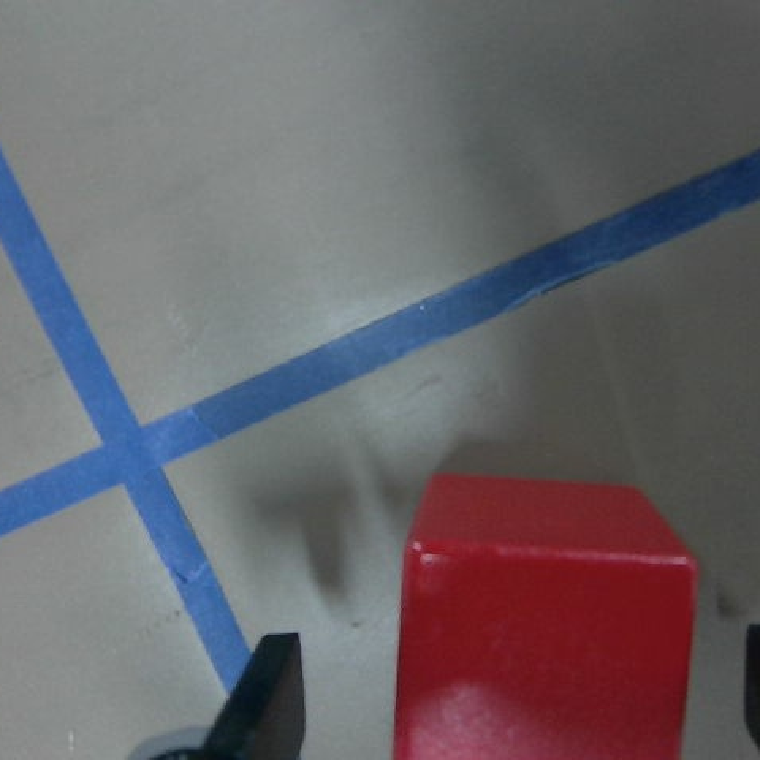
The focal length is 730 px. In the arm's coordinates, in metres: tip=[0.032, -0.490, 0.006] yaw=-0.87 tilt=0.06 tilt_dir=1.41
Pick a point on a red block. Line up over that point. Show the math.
Red block: pixel (551, 626)
Where the gripper would land: (518, 646)
Offset right in the image ~ 0.005 m
Offset up in the image ~ 0.020 m
Image right, in the arm's axes = (cos(yaw), sin(yaw)) = (cos(-0.87), sin(-0.87)) = (0.645, -0.764)
Image up, in the arm's axes = (-sin(yaw), cos(yaw)) = (0.764, 0.645)
Move = offset right * image right + offset up * image up = 0.005 * (0.645, -0.764) + 0.020 * (0.764, 0.645) = (0.019, 0.009) m
Target = tip + move = (0.032, -0.490) + (0.019, 0.009) = (0.051, -0.481) m
Distance to move = sqrt(0.019**2 + 0.009**2) = 0.021 m
Already lined up (within 0.02 m)? 0.021 >= 0.02, so no
